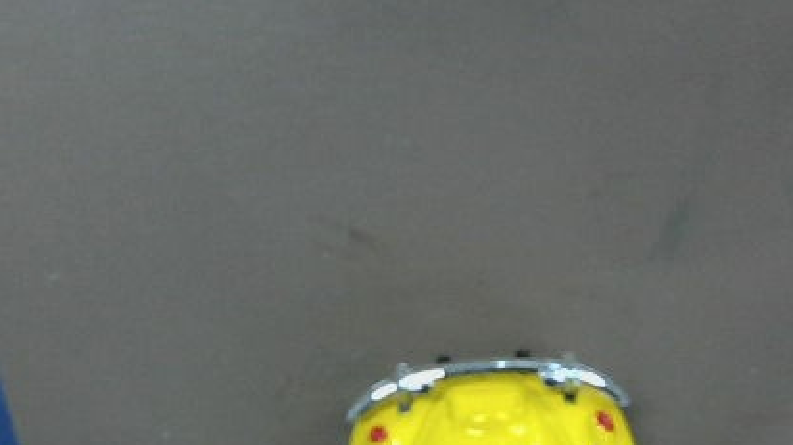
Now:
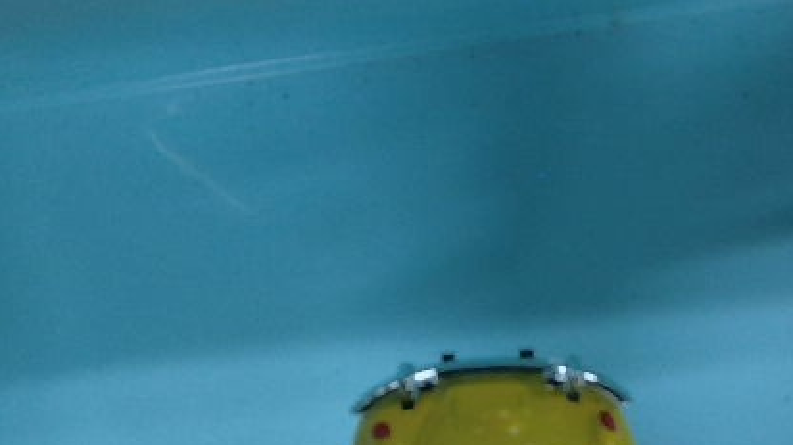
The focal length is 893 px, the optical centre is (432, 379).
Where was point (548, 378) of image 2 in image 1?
moved
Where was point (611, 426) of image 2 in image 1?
moved
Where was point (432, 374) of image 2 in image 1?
moved
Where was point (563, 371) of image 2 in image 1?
moved
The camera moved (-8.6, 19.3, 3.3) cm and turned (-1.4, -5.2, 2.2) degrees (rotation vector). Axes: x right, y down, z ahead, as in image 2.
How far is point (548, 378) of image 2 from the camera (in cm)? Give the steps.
Match in image 1: it moved, so can't triangulate
Depth by eye ≈ 14.0 cm
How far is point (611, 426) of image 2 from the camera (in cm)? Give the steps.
Match in image 1: it moved, so can't triangulate
Depth by eye ≈ 13.9 cm
